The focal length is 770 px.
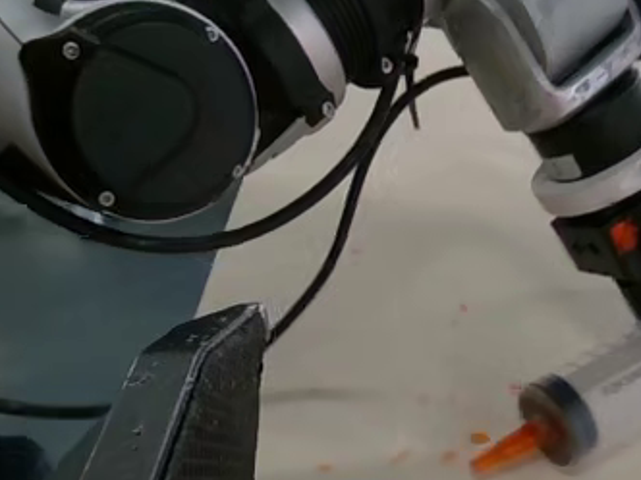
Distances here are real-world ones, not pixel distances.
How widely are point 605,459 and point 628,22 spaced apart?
16.0cm

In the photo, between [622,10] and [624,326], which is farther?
[624,326]

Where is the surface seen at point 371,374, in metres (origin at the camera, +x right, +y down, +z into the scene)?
(0.021, 0.056, 0.312)

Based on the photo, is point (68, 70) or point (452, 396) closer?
point (68, 70)

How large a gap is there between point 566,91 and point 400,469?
0.479 ft

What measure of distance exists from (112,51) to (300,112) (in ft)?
0.20

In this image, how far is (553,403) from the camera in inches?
10.75

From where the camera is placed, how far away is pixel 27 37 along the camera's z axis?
0.23 meters

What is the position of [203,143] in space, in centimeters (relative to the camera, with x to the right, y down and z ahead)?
(-3.5, -2.9, 23.8)

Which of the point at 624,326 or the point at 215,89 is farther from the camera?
the point at 624,326

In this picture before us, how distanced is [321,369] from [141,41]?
15.0 centimetres

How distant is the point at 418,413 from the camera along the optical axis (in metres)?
0.30

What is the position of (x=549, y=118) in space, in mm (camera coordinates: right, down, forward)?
(79, -42, 259)

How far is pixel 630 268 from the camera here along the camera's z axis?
28.4 cm

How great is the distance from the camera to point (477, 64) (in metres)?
0.27

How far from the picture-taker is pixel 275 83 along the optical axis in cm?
24.8

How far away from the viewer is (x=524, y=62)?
251 millimetres

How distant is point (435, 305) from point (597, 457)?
103 millimetres

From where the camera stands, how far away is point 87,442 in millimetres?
70

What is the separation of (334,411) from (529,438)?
0.251 feet

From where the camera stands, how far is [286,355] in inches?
12.56
